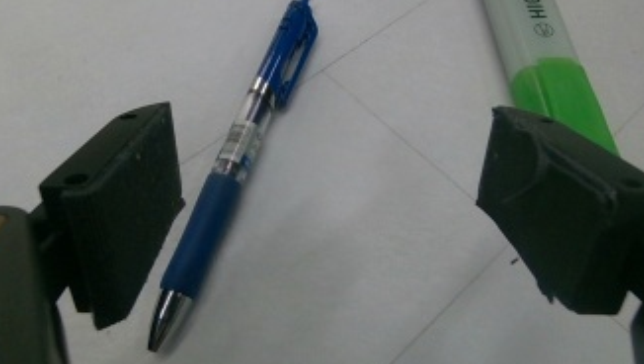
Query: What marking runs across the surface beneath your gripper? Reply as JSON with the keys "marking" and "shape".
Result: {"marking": "thin dark lines", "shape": "straight"}
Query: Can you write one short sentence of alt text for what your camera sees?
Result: A blue pen and a green highlighter lie on a white surface, with two black gripper jaws in view.
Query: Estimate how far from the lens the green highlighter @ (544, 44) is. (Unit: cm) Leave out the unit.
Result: 15.6
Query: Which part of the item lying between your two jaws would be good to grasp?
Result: Its padded blue grip
